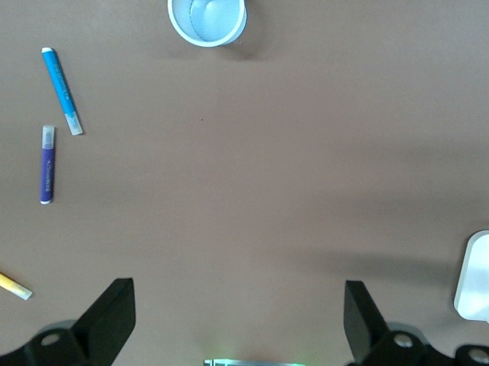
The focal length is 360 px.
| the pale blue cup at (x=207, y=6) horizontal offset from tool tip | left by 0.069 m |
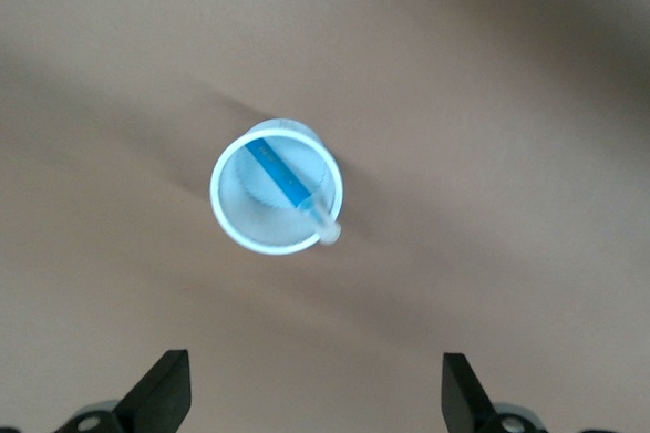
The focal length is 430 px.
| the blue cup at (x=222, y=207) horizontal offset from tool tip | left by 0.075 m |
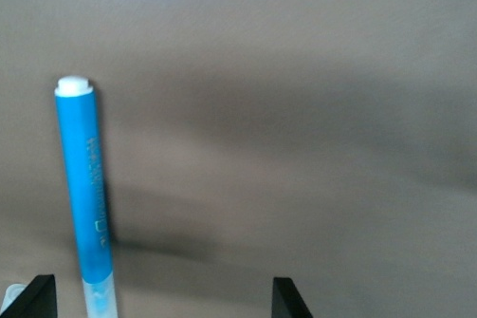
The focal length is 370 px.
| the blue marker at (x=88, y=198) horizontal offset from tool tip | left by 0.035 m |
